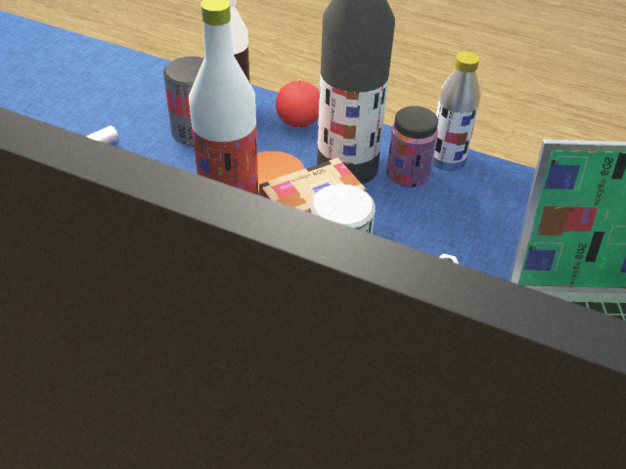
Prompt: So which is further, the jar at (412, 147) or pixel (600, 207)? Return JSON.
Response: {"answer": "jar at (412, 147)"}

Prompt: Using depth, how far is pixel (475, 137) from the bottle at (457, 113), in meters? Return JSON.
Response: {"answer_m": 1.204}

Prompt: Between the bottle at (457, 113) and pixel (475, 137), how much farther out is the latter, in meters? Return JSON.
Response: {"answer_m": 1.164}

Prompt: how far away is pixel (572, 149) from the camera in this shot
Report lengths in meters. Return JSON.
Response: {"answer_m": 0.768}

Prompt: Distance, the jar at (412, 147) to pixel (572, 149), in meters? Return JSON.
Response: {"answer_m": 0.248}

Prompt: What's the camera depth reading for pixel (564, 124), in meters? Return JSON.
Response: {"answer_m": 2.206}

